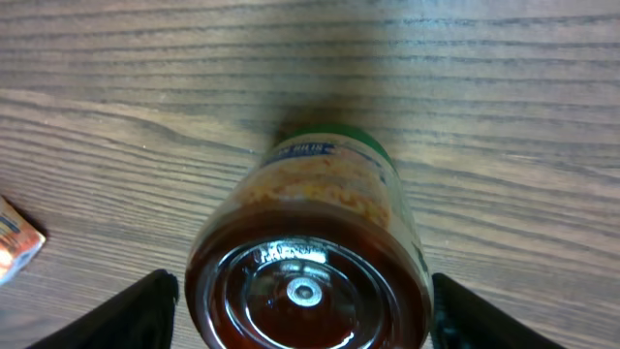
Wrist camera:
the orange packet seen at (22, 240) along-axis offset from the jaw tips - 0.08 meters
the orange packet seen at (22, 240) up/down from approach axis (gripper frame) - Down 0.04 meters
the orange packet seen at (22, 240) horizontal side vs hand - Left
